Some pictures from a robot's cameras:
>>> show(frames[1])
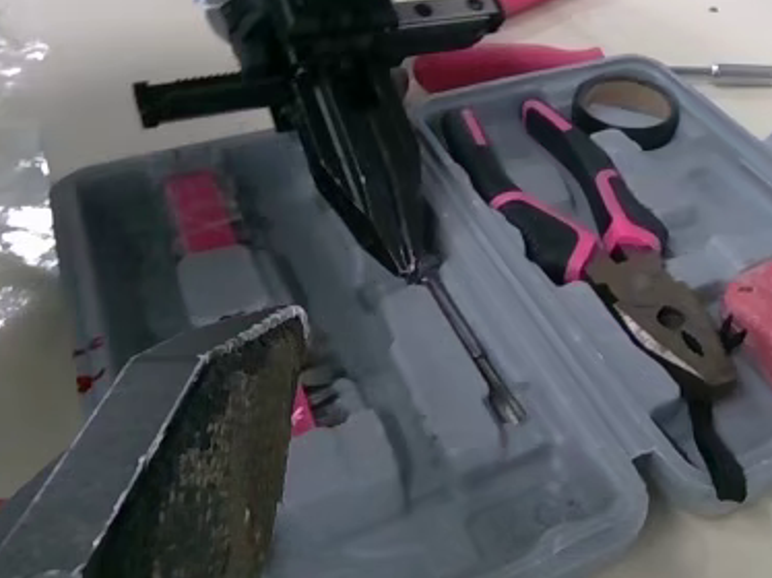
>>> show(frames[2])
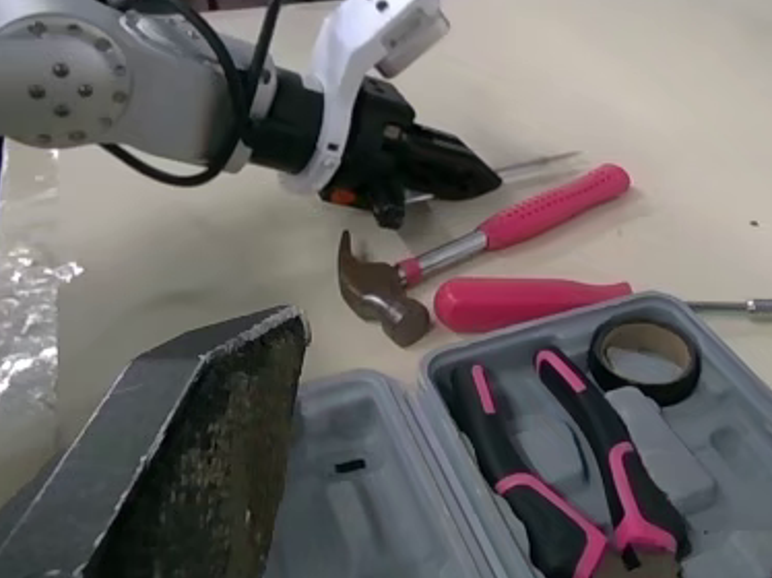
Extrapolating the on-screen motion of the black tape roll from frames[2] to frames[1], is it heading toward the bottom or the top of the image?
the top

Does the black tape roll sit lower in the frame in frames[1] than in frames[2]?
no

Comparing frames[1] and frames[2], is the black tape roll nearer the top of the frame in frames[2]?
no

